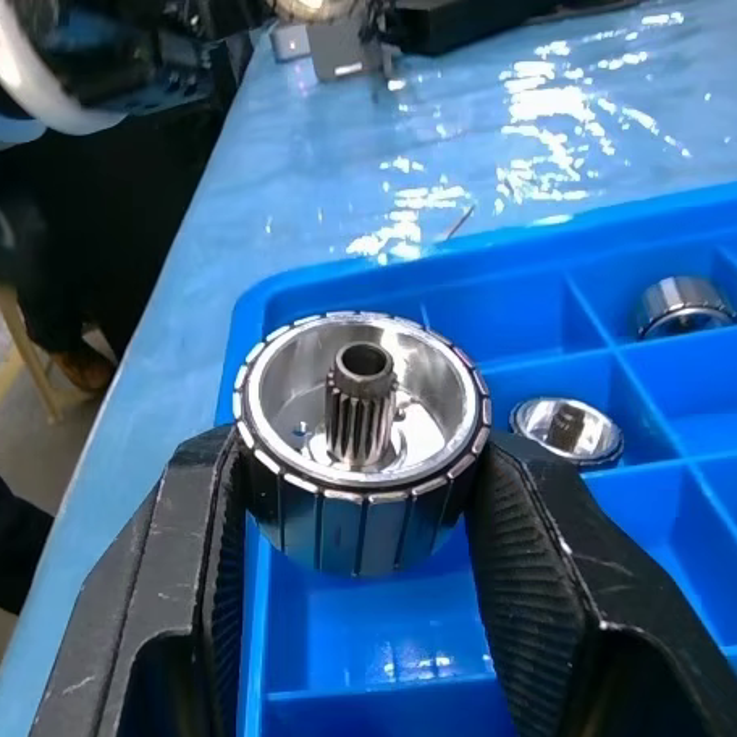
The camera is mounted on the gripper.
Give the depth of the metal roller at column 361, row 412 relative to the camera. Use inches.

3.3 inches

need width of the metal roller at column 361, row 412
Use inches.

1.3 inches

